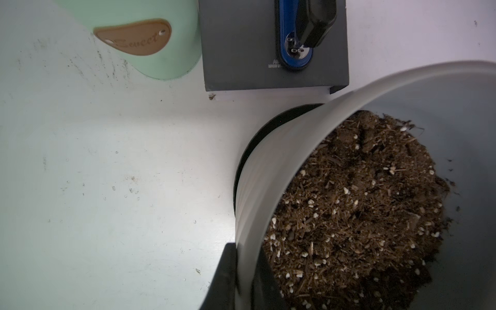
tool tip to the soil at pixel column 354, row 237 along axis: 1.5 in
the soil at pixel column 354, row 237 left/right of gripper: right
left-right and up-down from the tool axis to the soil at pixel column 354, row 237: right: 3.6 in, down: 1.5 in
